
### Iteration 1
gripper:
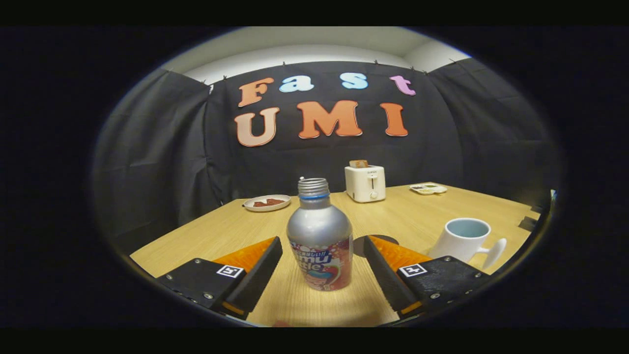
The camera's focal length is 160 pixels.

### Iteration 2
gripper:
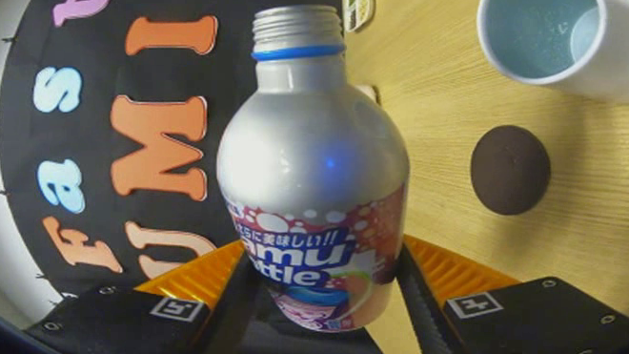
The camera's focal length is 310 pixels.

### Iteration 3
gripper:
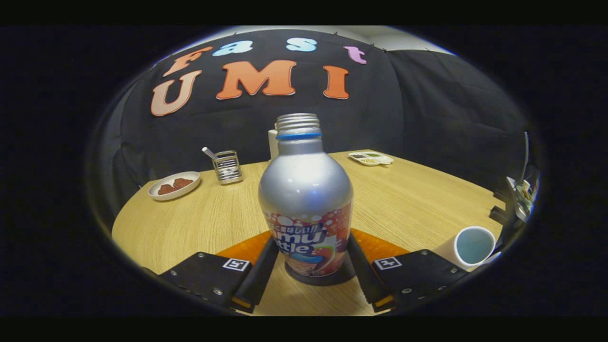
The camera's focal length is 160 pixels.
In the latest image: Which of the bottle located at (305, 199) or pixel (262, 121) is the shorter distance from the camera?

the bottle located at (305, 199)

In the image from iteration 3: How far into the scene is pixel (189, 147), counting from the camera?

0.443 meters

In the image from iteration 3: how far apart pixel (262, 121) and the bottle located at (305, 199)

0.599 meters

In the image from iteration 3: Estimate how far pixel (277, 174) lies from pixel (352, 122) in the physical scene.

0.812 meters

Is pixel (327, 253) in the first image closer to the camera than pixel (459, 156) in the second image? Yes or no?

yes

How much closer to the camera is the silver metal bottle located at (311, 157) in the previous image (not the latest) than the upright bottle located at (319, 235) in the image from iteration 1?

0.025 meters

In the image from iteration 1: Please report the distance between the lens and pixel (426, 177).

0.886 meters

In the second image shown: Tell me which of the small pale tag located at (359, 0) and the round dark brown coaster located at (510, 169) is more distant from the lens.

the small pale tag

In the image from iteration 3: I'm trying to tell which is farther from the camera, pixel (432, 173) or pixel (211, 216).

pixel (432, 173)

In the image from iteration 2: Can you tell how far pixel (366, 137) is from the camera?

0.084 meters

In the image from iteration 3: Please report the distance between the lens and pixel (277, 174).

0.086 meters

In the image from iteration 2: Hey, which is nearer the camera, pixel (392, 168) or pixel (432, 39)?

pixel (392, 168)

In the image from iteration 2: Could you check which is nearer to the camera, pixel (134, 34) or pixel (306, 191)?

pixel (306, 191)

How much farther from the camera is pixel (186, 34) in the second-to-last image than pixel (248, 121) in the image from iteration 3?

0.156 meters

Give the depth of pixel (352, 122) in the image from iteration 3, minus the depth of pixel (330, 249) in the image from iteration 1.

0.659 meters

